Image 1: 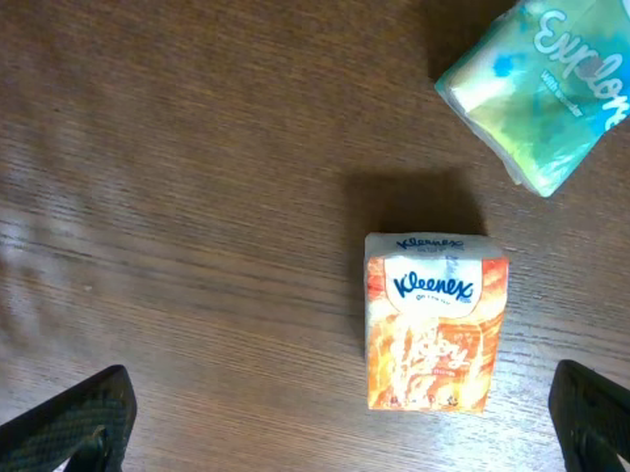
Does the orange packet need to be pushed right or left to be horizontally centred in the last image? Left
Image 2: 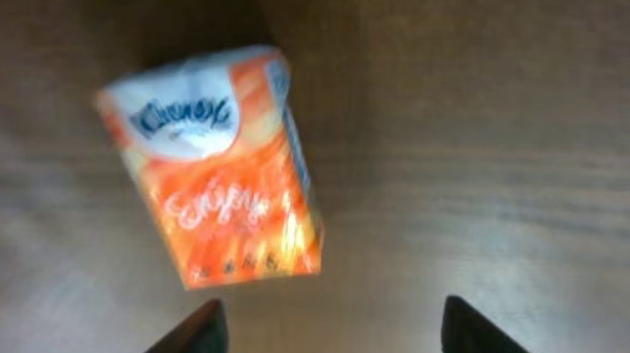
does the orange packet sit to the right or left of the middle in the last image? Left
